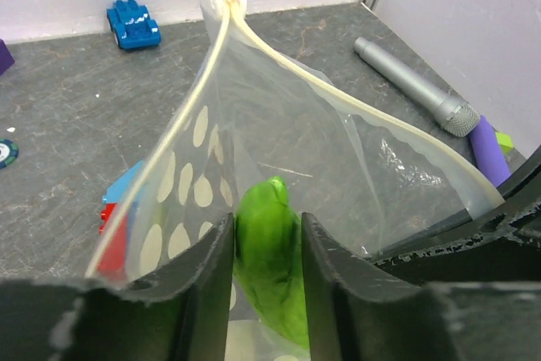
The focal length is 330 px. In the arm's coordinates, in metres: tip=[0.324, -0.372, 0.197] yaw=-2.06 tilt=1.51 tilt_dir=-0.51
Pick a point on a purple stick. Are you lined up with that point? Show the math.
Purple stick: at (492, 167)
Where the gripper would land if lowered straight down: (269, 222)
Gap right in the image ≈ 0.332 m
Gap up in the image ≈ 0.191 m
Image right, in the arm's axes = (cos(yaw), sin(yaw)) = (cos(-2.06), sin(-2.06)) = (-0.470, -0.883)
Image up, in the arm's axes = (-sin(yaw), cos(yaw)) = (0.883, -0.470)
Move = gap right · image right + gap up · image up = 0.332 · (-0.470, -0.883) + 0.191 · (0.883, -0.470) = (0.013, -0.383) m
New position = tip + move = (0.324, -0.372) + (0.013, -0.383) = (0.337, -0.755) m
Distance to move = √(0.013² + (-0.383)²) = 0.383 m
Lined up (within 0.02 m)? 0.383 ≥ 0.02, so no
